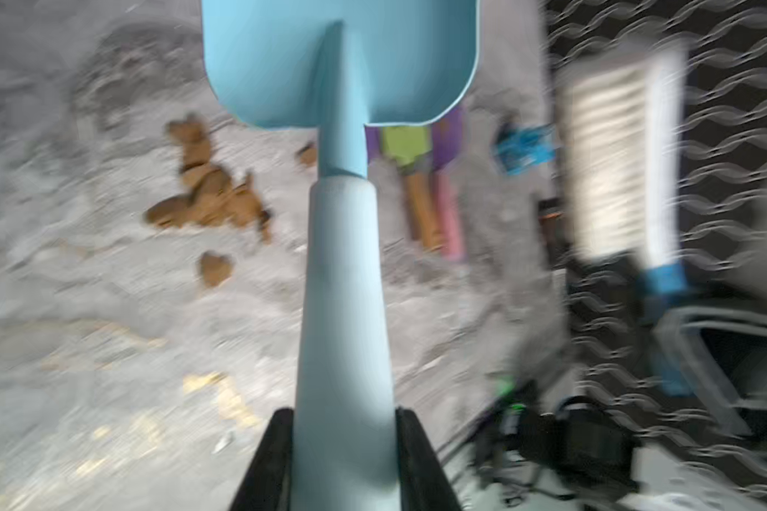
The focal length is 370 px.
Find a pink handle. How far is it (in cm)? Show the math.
Location: (443, 194)
Opposite edges: (441, 171), (454, 261)
Span in the image = √((454 - 441)² + (261 - 171)²) = 91 px
Real span ≈ 10.2 cm
Depth = focal length · real span / span in the image = 370 · 10.2 / 91 = 41.5 cm
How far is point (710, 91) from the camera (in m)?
0.584
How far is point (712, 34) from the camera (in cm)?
57.5
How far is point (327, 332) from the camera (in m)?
0.085
